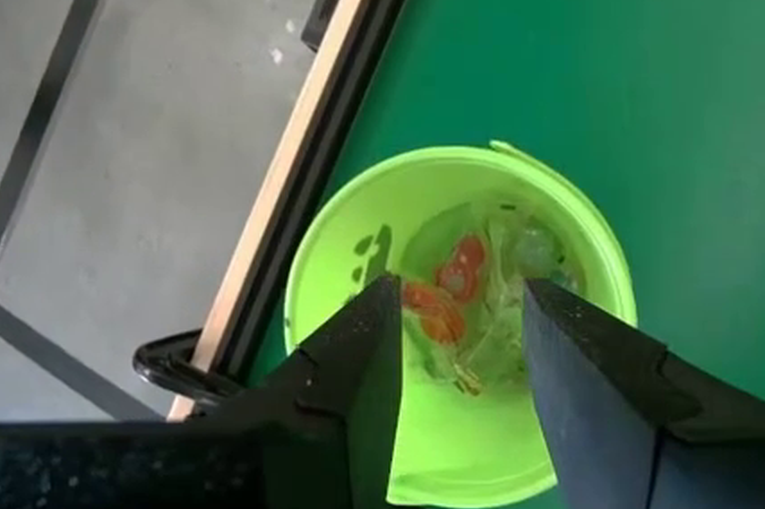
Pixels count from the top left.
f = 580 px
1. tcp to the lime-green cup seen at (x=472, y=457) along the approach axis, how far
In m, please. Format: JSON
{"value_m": 0.112}
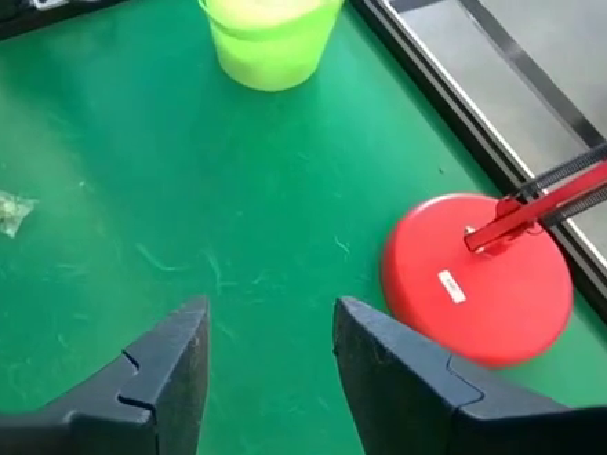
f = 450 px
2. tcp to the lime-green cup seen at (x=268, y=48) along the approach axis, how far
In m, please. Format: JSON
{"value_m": 0.335}
